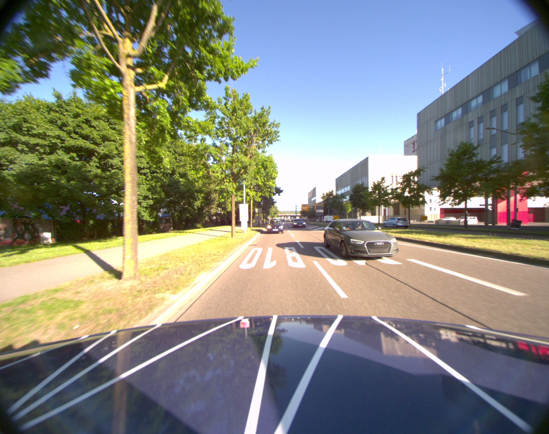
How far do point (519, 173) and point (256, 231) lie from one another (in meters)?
24.0

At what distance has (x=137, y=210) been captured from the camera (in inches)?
613

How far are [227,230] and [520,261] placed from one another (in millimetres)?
20659

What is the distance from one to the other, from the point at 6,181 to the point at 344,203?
64.9m

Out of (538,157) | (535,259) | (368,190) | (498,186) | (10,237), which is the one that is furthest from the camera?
(368,190)

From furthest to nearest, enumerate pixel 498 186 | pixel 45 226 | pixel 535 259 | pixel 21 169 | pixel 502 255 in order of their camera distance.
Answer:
pixel 498 186 > pixel 45 226 > pixel 21 169 > pixel 502 255 > pixel 535 259

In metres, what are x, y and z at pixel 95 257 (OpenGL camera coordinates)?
(-7.09, -1.50, -7.60)

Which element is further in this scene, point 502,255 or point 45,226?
point 45,226

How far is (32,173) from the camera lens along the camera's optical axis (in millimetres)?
10538

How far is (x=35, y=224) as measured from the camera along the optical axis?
13.2m

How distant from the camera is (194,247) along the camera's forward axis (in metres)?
10.4

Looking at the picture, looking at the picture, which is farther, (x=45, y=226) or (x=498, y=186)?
(x=498, y=186)

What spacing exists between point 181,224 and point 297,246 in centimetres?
2609

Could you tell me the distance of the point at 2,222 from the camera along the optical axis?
11.6 m

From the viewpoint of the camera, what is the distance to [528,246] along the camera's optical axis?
26.6 feet

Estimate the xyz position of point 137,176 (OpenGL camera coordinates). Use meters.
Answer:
(-10.49, 3.26, -14.69)

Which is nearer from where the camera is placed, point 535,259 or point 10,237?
point 535,259

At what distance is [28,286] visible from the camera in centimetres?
448

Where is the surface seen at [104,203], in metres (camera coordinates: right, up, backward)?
(-12.76, 1.20, -14.38)

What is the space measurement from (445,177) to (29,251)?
37.4m

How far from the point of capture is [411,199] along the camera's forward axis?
32.4 m

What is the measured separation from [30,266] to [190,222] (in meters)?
28.9

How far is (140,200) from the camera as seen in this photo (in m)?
15.3
